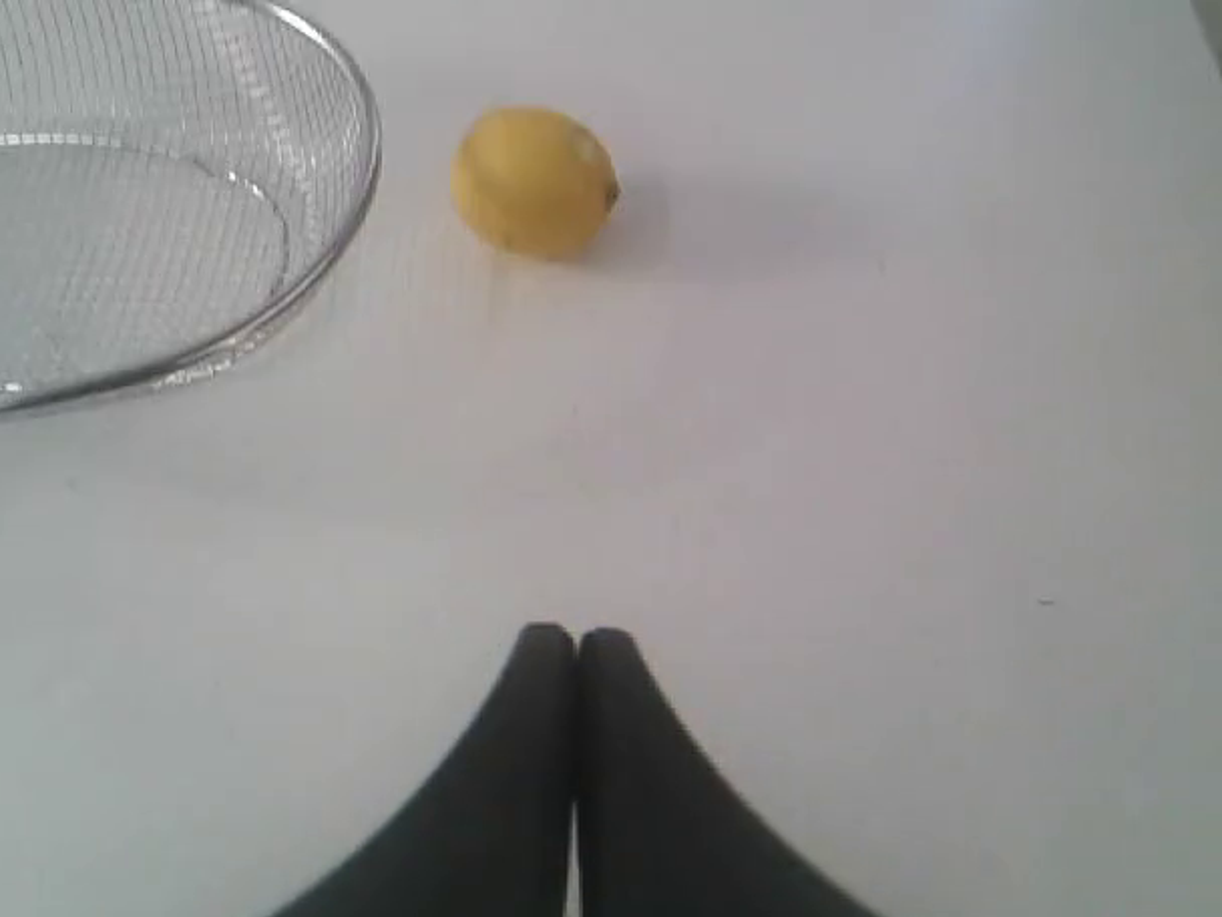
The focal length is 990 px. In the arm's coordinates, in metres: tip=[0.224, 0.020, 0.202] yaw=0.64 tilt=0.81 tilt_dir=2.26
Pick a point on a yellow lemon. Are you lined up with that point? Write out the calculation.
Yellow lemon: pixel (531, 181)
Going straight down, the gripper lands at: (596, 838)
Error right in the picture ≈ -0.024 m
Error up in the picture ≈ 0.231 m
Picture right, in the arm's axes = (cos(yaw), sin(yaw)) = (cos(0.64), sin(0.64)) = (0.802, 0.597)
Picture up, in the arm's axes = (-sin(yaw), cos(yaw)) = (-0.597, 0.802)
Move = error right × picture right + error up × picture up = -0.024 × (0.802, 0.597) + 0.231 × (-0.597, 0.802) = (-0.157, 0.171) m
Target = tip + move = (0.224, 0.020) + (-0.157, 0.171) = (0.067, 0.191) m
Length of the move = √((-0.157)² + 0.171²) = 0.232 m
Lined up (within 0.02 m)? 0.232 ≥ 0.02, so no
